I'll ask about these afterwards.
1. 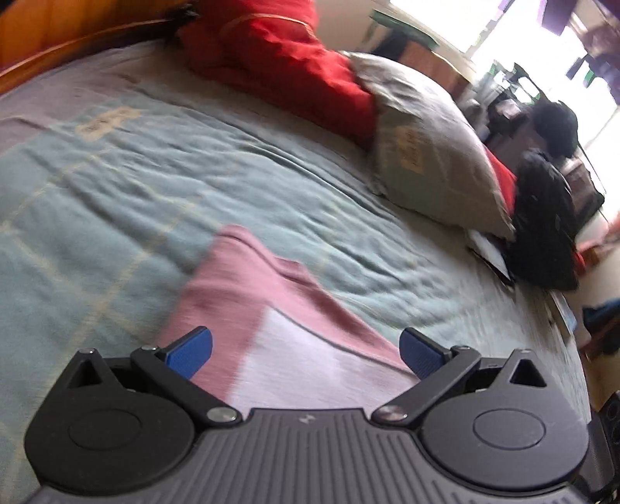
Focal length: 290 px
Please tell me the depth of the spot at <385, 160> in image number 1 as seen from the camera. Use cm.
55.7 centimeters
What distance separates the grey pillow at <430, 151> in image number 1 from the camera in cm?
55.5 centimeters
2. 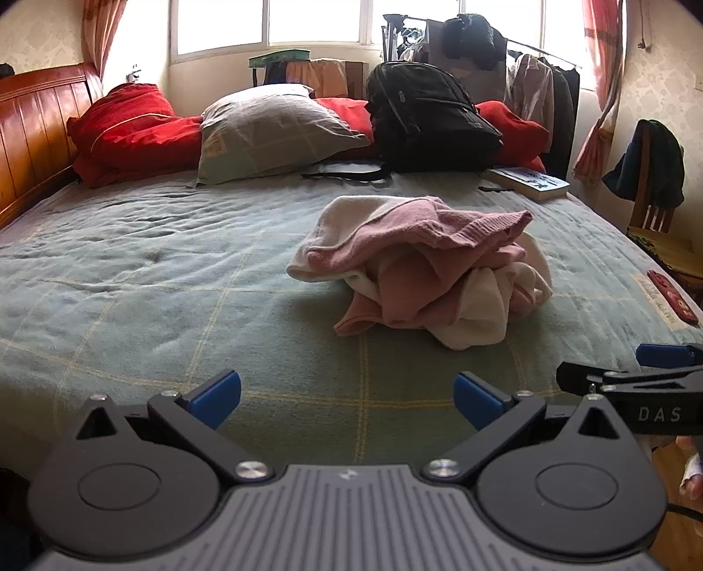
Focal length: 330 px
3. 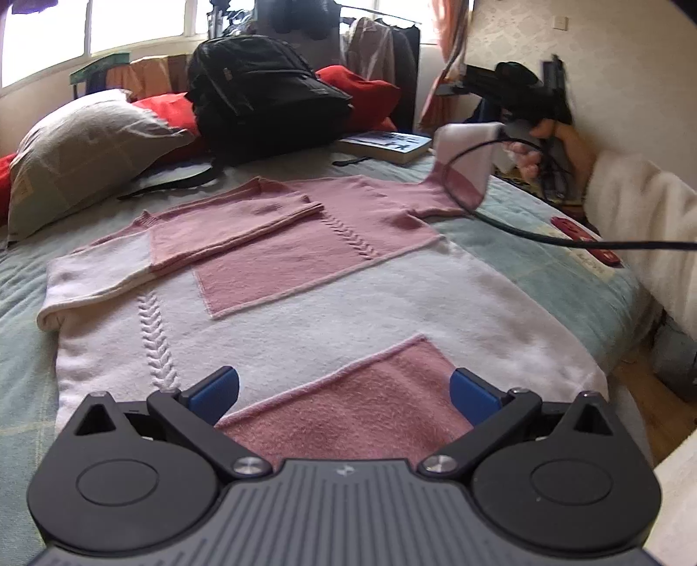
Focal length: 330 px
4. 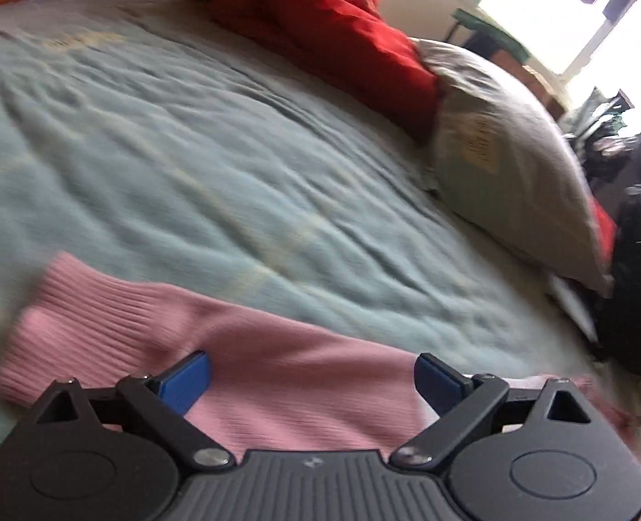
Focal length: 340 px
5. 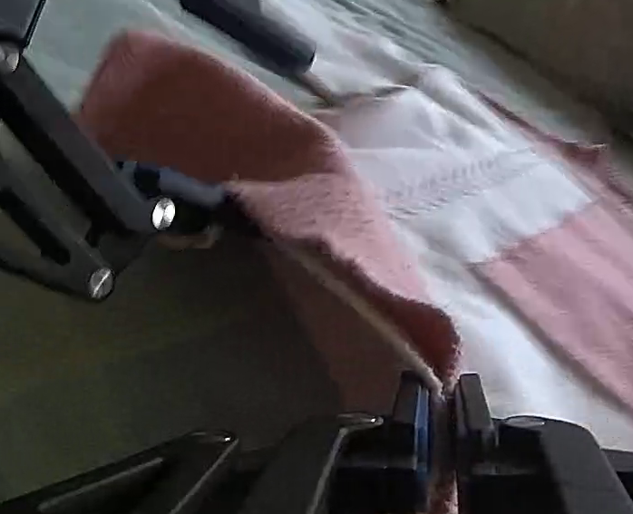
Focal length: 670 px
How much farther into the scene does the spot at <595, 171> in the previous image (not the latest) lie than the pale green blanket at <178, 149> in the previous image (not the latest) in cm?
109.2 centimeters
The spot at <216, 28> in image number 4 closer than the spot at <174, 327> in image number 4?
no
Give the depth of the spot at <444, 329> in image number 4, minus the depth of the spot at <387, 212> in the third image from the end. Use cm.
-16.2 centimeters
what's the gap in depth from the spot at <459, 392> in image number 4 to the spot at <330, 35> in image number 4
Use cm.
39.7 centimeters
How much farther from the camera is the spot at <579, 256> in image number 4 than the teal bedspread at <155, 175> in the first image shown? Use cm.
16.2 centimeters
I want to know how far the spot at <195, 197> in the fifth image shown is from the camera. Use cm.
19.9 centimeters
